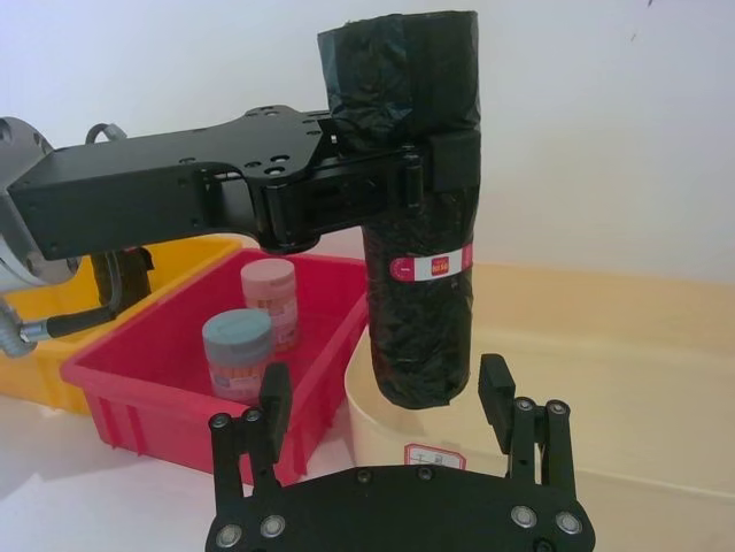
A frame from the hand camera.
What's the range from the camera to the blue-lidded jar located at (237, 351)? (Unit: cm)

30.7 centimeters.

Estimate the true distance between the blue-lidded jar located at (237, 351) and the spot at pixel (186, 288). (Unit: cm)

13.8 centimeters.

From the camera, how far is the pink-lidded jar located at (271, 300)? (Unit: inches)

15.9 inches.

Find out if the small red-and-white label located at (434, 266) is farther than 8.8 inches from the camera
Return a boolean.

False

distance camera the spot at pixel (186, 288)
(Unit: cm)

41.4 centimeters.

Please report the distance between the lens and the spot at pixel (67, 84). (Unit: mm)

564 millimeters.

